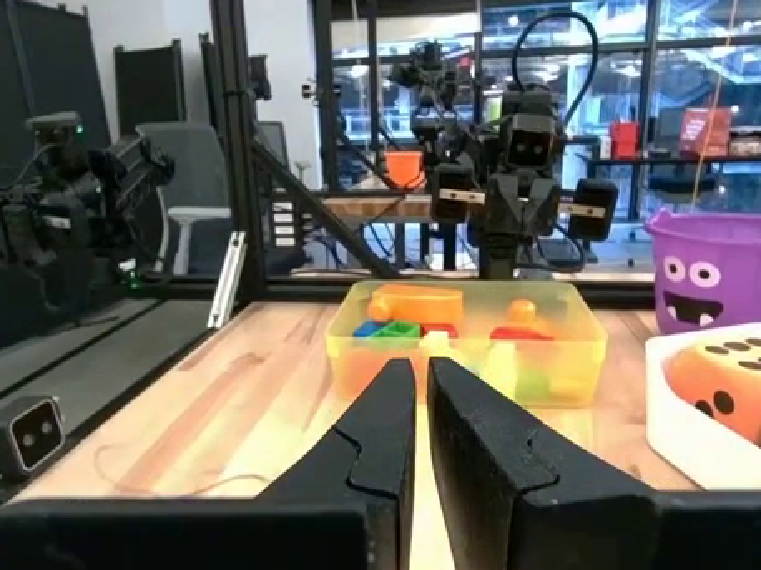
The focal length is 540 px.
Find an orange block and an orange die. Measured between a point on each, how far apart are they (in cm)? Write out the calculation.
Orange block: at (416, 304), depth ≈ 60.1 cm
Orange die: at (740, 376), depth ≈ 35.9 cm
Gap across the image ≈ 20.5 cm
Depth gap = 60.1 - 35.9 = 24.2 cm
Distance = √(gap across the image² + depth gap²) = √(20.5² + 24.2²) = 31.7 cm
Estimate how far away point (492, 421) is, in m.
0.076
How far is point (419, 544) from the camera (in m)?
0.335
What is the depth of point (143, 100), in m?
3.247
